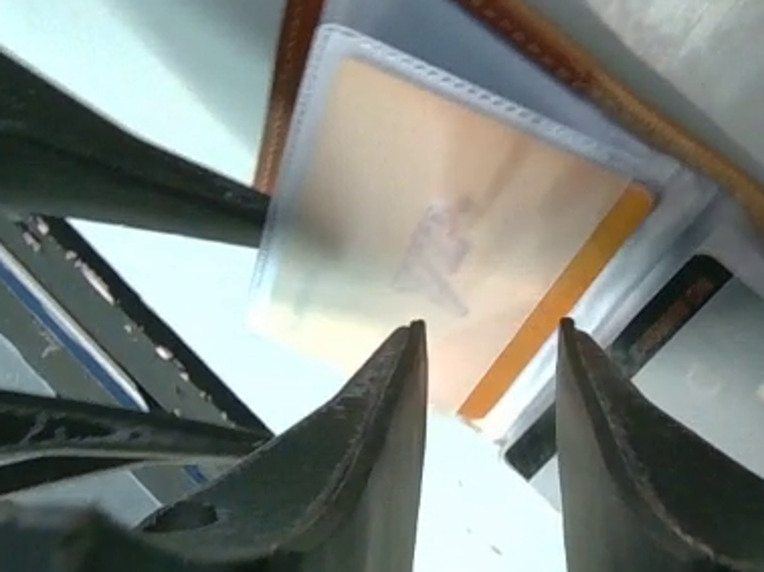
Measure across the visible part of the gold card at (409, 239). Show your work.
True size ≈ 5.8 cm
Edges: (280, 182), (568, 309)
Size in pixels = √((568 − 280)² + (309 − 182)²) = 315 px
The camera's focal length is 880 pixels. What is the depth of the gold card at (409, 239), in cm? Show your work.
Depth = focal length × true size ÷ size in pixels = 880 × 5.8 ÷ 315 = 16.2 cm
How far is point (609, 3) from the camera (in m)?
0.131
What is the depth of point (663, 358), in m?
0.151
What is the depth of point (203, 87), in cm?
20.6
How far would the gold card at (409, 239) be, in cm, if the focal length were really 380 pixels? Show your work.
Depth = focal length × true size ÷ size in pixels = 380 × 5.8 ÷ 315 = 7.0 cm
